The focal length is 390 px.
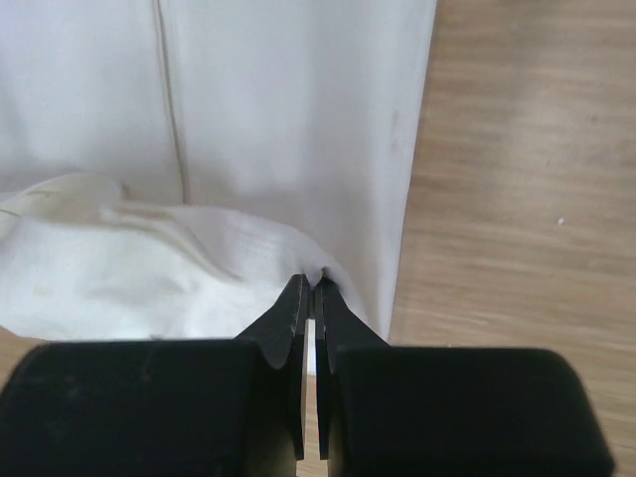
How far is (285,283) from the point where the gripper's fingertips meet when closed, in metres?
0.017

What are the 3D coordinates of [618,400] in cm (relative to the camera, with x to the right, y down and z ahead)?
(15.1, 8.2, 19.4)

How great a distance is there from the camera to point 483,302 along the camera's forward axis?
0.611 feet

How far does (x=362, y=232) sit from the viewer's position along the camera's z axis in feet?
0.585

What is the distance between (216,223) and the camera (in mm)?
165

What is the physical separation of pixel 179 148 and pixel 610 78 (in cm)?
17.4

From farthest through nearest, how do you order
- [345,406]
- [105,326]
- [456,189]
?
[105,326]
[456,189]
[345,406]

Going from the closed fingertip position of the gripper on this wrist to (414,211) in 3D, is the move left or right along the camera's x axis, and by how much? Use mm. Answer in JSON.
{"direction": "right", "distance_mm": 45}

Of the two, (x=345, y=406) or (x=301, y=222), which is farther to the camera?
(x=301, y=222)

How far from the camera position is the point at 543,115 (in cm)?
14.5

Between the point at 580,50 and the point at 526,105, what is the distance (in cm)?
2.3

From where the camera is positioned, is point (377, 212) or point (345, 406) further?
point (377, 212)

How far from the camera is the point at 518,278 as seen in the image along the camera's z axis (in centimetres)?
17.7

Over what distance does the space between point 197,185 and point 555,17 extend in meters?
0.158

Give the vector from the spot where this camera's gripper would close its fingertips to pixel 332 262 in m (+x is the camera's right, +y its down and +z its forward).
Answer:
(0.008, -0.008, 0.011)

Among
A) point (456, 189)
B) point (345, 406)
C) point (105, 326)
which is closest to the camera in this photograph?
point (345, 406)

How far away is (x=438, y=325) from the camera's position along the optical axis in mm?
198

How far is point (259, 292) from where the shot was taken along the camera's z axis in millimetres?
175

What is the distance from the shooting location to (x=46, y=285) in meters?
0.218

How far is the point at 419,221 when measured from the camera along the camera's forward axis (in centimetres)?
17.4

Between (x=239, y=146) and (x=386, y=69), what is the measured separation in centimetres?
7.0

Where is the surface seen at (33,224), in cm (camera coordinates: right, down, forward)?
(-14.8, -0.7, 19.9)

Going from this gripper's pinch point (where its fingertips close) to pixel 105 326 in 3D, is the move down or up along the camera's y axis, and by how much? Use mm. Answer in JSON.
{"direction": "down", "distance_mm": 33}

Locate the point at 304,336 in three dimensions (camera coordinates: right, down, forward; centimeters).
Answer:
(-0.3, 2.2, 8.7)

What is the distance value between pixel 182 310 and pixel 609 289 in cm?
20.0

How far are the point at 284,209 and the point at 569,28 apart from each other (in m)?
0.127
